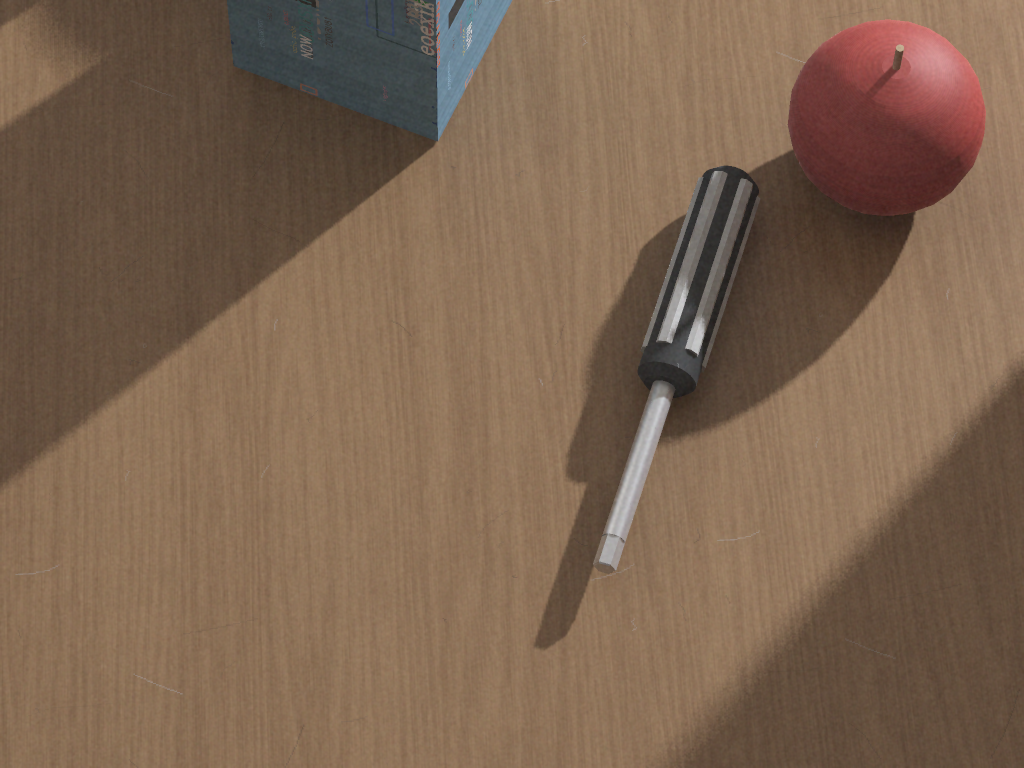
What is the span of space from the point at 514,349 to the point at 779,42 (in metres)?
0.14

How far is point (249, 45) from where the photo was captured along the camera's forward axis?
1108 millimetres

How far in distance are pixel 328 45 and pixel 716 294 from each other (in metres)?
0.15

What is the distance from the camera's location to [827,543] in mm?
1043

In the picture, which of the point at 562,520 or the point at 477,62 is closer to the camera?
the point at 562,520

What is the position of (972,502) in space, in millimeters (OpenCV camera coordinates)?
(139, 36, 1050)

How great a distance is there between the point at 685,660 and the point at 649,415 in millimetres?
77

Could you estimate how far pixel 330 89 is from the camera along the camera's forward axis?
1110 millimetres

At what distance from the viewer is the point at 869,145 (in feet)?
3.46

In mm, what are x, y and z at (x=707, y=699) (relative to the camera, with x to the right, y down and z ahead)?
(57, 92, 1017)

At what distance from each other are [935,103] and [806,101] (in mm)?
40

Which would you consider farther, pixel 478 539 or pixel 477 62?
pixel 477 62

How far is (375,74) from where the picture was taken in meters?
1.09

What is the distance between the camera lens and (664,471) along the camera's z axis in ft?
3.46

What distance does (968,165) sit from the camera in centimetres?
107.4

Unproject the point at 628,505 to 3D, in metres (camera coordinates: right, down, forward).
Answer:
(0.035, 0.036, 1.033)

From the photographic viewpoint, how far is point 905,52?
1.06m

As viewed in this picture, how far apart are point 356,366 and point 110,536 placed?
0.09m

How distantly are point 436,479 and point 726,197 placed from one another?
0.13 meters

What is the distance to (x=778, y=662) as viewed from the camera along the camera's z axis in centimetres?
102.3
